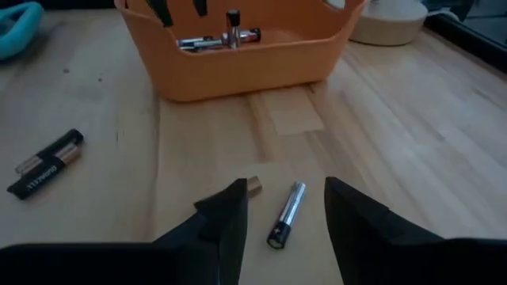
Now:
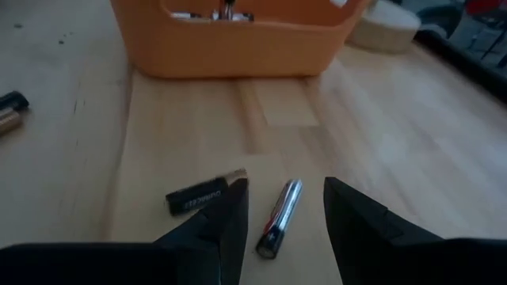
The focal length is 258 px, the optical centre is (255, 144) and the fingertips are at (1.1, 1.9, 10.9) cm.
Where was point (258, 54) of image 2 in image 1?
[262, 71]
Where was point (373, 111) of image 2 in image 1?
[378, 108]
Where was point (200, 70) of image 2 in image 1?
[213, 91]
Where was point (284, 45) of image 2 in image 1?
[285, 60]
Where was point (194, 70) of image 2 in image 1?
[208, 92]
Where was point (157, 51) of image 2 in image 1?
[175, 82]
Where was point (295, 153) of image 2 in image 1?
[302, 158]
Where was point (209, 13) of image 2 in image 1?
[219, 34]
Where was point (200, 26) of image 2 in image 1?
[207, 57]
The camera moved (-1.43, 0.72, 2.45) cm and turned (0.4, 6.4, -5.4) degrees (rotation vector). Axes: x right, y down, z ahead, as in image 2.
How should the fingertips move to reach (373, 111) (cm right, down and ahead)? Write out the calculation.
Same point in image 1: (378, 108)
Lens distortion: small
Without the rotation = (378, 108) rotated by (-0.4, -6.4, 5.4) degrees = (347, 121)
Shift in x = 347 − 373 = -26 px
Pixels from centre = 347 − 255 = 92 px
Depth = (focal length × move right − pixels from centre × move ahead) ÷ shift = (258 × (-1.43) − 92 × 2.45) ÷ (-26) = (-368.94 − 225.4) ÷ (-26) = -594.34 ÷ (-26) = 22.9 cm
Right of the camera = (x − centre x) × depth ÷ focal length = (373 − 255) × 22.9 ÷ 258 = 10.5 cm
Down from the camera = (y − centre y) × depth ÷ focal length = (111 − 144) × 22.9 ÷ 258 = -2.9 cm
From the fingertips = (right, down, depth) − fingertips = (10.5, -2.9, 22.9) − (1.1, 1.9, 10.9) = (9.4, -4.8, 12.0) cm
Between the fingers? no
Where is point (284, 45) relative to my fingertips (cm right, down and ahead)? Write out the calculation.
Same point in image 1: (285, 60)
Lens distortion: small
Without the rotation = (285, 60) rotated by (-0.4, -6.4, 5.4) degrees = (264, 64)
Shift in x = 264 − 284 = -20 px
Pixels from centre = 264 − 255 = 9 px
Depth = (focal length × move right − pixels from centre × move ahead) ÷ shift = (258 × (-1.43) − 9 × 2.45) ÷ (-20) = (-368.94 − 22.05) ÷ (-20) = -390.99 ÷ (-20) = 19.5 cm
Right of the camera = (x − centre x) × depth ÷ focal length = (284 − 255) × 19.5 ÷ 258 = 2.2 cm
Down from the camera = (y − centre y) × depth ÷ focal length = (45 − 144) × 19.5 ÷ 258 = -7.5 cm
From the fingertips = (right, down, depth) − fingertips = (2.2, -7.5, 19.5) − (1.1, 1.9, 10.9) = (1.1, -9.4, 8.6) cm
Between the fingers? no
